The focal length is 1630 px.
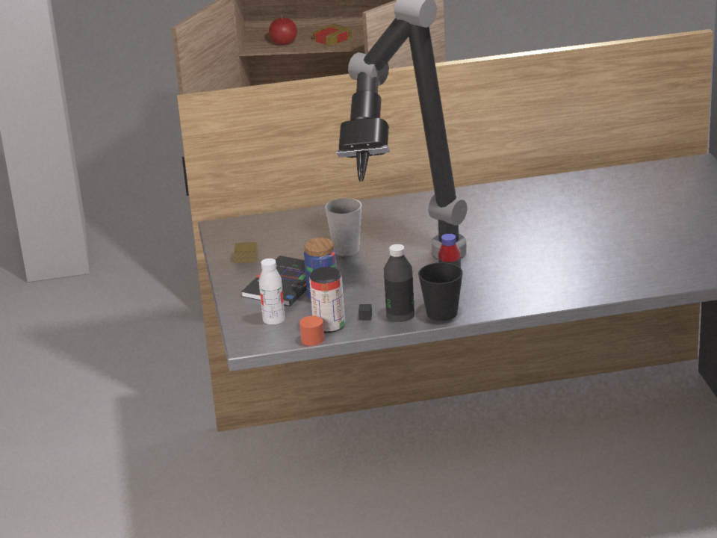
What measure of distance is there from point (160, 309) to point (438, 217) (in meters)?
1.448

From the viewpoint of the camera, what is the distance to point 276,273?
3.350m

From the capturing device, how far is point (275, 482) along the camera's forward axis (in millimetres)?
3984

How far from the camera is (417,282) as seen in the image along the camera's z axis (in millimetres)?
3512

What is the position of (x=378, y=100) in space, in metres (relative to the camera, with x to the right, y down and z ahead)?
(0.041, -0.347, 3.358)

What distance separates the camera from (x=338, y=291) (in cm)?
331.1

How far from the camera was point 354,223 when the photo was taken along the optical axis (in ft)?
11.796

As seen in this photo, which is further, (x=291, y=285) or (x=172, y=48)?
(x=172, y=48)

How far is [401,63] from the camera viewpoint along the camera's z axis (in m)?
4.419

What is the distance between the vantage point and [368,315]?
132.84 inches

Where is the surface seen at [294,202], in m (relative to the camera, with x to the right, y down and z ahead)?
(-0.154, -0.159, 3.929)

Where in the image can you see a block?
(246, 252)

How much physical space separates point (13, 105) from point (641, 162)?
6.055 ft

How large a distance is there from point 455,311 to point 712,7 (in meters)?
3.774

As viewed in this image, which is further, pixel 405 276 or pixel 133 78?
pixel 133 78

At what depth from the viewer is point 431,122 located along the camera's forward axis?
3410 mm

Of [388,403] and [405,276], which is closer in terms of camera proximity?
[405,276]

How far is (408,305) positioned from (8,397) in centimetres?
150.1
